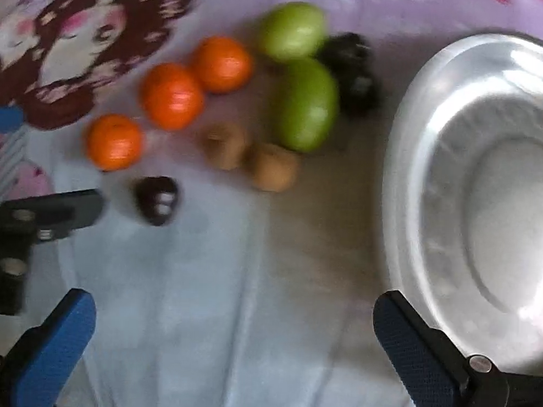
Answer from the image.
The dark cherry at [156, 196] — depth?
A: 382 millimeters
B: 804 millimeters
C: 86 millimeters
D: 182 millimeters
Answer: D
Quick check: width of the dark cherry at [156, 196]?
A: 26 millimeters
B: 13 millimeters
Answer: A
